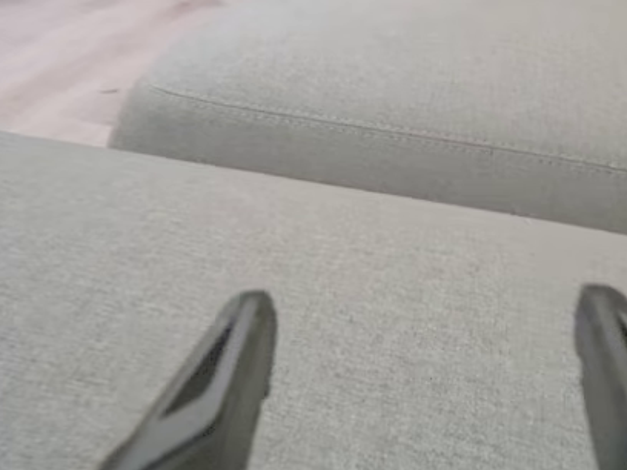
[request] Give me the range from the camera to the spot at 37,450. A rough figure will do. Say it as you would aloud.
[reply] Twenty centimetres
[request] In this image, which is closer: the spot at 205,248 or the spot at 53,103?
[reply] The spot at 205,248
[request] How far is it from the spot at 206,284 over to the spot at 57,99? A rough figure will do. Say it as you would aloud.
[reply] One hundred twenty-eight centimetres
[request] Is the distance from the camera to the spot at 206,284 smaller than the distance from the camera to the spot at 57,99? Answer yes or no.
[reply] Yes
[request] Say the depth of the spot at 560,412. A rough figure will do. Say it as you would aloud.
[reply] Twenty-two centimetres
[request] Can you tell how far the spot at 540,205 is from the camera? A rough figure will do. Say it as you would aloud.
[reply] Fifty-one centimetres
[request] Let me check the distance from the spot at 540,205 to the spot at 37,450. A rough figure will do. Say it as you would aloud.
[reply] Thirty-nine centimetres
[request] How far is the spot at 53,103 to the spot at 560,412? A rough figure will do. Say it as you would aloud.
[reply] One hundred thirty-six centimetres
